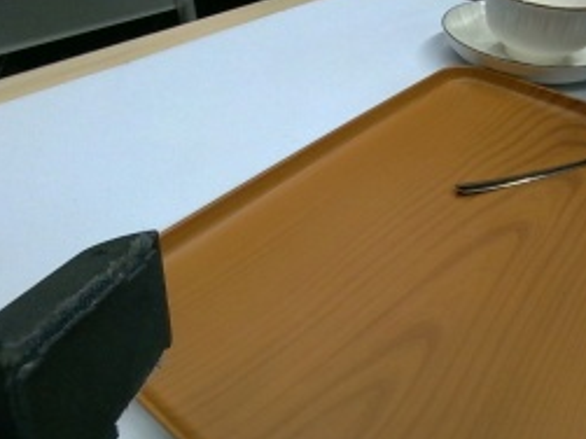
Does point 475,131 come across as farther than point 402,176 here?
Yes

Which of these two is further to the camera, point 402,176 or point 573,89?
point 573,89

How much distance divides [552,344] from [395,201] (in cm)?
12.5

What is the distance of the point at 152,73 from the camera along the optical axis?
1.544 feet

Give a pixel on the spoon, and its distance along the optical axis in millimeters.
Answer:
(577, 164), 326 millimeters

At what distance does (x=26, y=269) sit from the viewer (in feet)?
0.952

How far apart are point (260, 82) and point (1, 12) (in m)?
1.229

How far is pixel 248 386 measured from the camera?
8.77 inches

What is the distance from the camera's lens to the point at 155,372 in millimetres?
229

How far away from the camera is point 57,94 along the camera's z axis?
44.4 centimetres

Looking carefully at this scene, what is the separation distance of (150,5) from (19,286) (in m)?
1.390

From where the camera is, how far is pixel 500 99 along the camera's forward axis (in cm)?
40.4

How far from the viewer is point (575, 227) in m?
0.282

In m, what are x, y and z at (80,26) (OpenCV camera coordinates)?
(-0.554, -0.512, 1.426)

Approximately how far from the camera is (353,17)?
1.855ft

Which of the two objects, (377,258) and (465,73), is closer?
(377,258)

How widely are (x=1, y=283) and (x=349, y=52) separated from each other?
35.2 centimetres

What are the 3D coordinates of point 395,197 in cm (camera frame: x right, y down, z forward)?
(6.5, -1.4, 31.4)
